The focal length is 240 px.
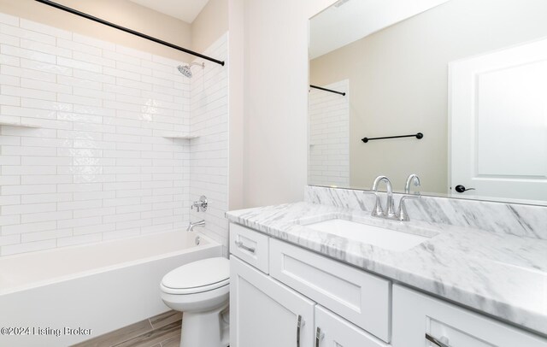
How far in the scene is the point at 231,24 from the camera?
2043 millimetres

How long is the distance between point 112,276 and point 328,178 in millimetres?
1592

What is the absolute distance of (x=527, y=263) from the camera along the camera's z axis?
1.86ft

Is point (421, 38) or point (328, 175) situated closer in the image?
point (421, 38)

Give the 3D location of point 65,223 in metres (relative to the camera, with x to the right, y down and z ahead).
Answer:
(-1.77, 0.42, 2.07)

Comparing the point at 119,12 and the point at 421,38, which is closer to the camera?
the point at 421,38

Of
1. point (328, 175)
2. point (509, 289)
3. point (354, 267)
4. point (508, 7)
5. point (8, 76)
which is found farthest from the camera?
point (8, 76)

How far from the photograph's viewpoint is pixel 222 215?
2.10 m

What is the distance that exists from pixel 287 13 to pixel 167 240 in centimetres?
231

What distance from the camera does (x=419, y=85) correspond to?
1.10 m

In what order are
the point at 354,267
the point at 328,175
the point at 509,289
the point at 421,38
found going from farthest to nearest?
the point at 328,175 → the point at 421,38 → the point at 354,267 → the point at 509,289

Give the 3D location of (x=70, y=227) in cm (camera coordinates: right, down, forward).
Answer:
(-174, 47, 209)

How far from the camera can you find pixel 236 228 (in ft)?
3.90

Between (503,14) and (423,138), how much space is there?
49 cm

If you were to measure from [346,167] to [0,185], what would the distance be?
2.52m

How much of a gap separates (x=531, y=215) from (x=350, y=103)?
0.88m

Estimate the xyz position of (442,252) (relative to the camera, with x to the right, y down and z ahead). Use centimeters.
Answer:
(45, 21, 64)

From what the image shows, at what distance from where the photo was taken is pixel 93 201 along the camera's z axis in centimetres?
220

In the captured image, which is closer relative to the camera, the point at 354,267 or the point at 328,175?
the point at 354,267

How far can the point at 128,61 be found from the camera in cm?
235

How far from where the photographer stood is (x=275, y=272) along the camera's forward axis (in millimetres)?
938

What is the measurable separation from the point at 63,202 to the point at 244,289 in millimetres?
1914

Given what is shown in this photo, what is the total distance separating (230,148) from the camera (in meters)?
2.03
